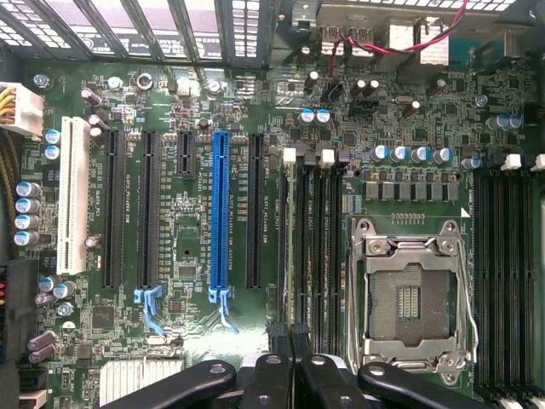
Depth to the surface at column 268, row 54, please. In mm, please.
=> That's 191 millimetres.
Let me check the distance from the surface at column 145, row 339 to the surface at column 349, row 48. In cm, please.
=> They're about 21.0 centimetres apart.
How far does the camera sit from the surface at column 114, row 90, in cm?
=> The depth is 20.0 centimetres.
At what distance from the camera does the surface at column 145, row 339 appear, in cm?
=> It's roughly 19.7 centimetres from the lens.
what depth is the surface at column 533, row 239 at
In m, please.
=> 0.216 metres.
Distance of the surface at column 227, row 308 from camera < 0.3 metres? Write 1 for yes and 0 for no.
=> 1
